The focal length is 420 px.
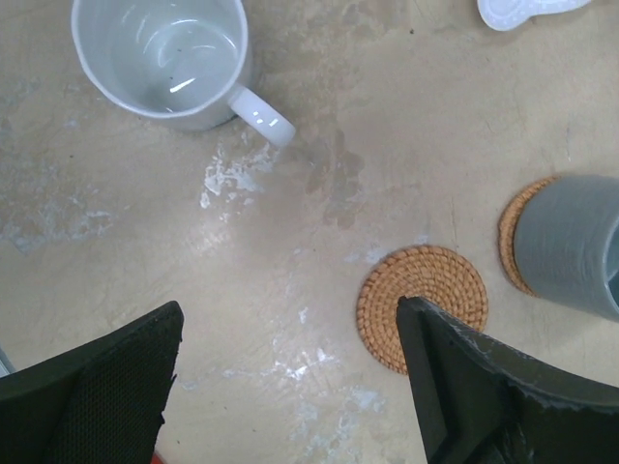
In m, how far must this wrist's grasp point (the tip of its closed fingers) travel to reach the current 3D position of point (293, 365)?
0.20

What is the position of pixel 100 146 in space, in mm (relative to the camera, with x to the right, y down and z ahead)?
(-151, -61, 301)

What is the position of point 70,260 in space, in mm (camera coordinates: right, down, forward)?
(-178, 21, 310)

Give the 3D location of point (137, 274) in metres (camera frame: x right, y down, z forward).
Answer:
(-0.129, 0.032, 0.315)

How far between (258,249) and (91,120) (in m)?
0.15

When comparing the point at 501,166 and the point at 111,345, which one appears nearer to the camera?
the point at 111,345

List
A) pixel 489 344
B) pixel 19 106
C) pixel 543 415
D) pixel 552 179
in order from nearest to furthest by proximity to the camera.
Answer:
pixel 543 415
pixel 489 344
pixel 19 106
pixel 552 179

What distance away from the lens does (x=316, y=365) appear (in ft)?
1.09

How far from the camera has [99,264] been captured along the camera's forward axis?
312 mm

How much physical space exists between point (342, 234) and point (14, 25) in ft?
0.89

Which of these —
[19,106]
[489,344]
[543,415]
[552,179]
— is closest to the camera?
[543,415]

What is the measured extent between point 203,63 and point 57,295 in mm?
202

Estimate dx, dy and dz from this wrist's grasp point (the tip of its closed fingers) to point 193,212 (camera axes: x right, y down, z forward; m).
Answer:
(-0.082, -0.041, 0.163)

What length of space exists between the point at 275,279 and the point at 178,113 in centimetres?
15.0

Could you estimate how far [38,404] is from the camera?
0.07 metres

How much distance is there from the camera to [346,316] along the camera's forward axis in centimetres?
33.0

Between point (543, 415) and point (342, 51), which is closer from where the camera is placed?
point (543, 415)

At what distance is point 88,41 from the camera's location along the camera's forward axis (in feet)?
0.71

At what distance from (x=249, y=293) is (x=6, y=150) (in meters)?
0.20

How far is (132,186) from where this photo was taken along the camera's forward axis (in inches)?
12.05

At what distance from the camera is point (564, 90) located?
31.8cm

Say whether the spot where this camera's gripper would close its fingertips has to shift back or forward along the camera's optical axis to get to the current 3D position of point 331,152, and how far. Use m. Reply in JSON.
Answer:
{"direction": "forward", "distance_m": 0.165}

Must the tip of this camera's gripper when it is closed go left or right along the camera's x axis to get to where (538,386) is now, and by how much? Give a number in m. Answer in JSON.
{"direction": "right", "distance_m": 0.044}

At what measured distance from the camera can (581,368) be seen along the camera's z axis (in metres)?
0.35

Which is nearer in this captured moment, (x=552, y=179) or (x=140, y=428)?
(x=140, y=428)

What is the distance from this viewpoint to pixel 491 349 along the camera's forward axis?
0.307 ft

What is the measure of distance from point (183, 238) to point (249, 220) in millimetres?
51
